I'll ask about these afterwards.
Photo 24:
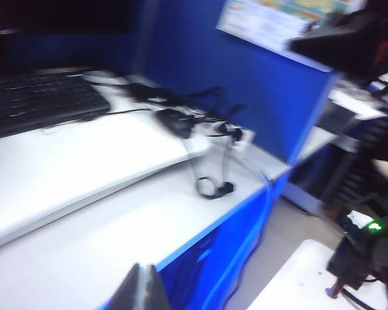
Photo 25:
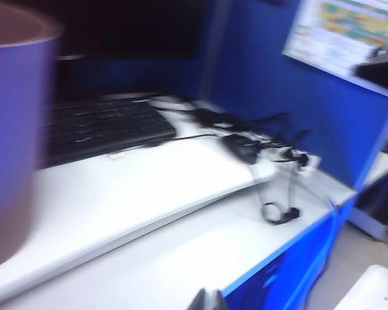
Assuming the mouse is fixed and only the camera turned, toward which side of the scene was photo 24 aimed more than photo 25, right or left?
Right.
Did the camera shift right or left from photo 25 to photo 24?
Right.
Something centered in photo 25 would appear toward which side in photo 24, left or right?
Left.
